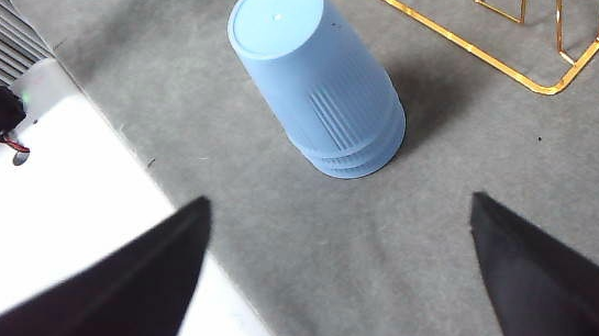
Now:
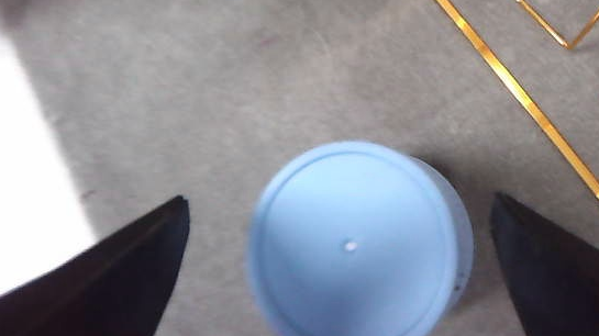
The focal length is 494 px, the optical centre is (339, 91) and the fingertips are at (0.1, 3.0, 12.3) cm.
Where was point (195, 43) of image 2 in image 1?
[207, 56]
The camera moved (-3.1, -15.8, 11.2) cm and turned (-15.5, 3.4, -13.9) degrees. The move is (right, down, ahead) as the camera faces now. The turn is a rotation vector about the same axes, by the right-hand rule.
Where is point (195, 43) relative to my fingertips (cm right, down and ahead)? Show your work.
Match in image 1: (207, 56)
Lens distortion: small
Corrected for the turn = (207, 56) rotated by (15.5, -3.4, 13.9) degrees = (195, -123)
Disparity in y = -123 - 43 = -166 px
Pixels from centre = -123 - 91 = -214 px
Depth = (focal length · move down - pixels from centre · move ahead) / disparity = (494 · (-15.8) - (-214) · 11.2) / (-166) = (-7805.2 - (-2396.8)) / (-166) = -5408.4 / (-166) = 32.6 cm
Right of the camera = (x - centre x) · depth / focal length = (195 - 339) · 32.6 / 494 = -9.5 cm
Down from the camera = (y - centre y) · depth / focal length = (43 - 91) · 32.6 / 494 = -3.2 cm
Offset = (right, down, depth) - fingertips = (-9.5, -3.2, 32.6) - (0.1, 3.0, 12.3) = (-9.6, -6.2, 20.3) cm
Between the fingers? no
